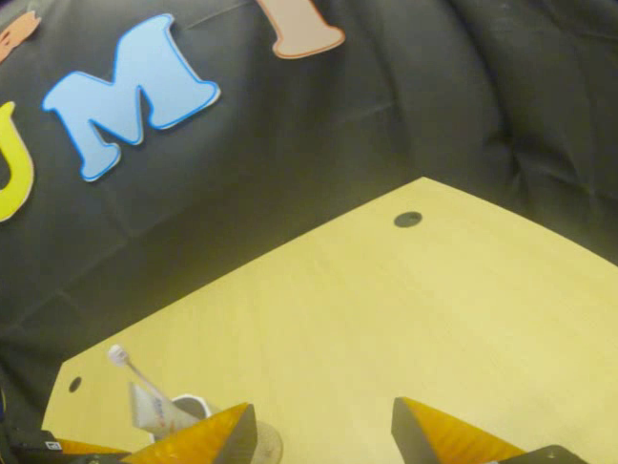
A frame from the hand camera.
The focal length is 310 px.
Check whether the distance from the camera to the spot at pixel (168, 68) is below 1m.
yes
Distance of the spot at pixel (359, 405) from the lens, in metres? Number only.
0.264
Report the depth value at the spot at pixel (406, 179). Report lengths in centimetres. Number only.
66.4
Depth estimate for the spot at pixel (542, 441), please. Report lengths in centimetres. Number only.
14.1
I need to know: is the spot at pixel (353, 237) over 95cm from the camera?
no
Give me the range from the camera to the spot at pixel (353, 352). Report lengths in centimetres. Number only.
33.0
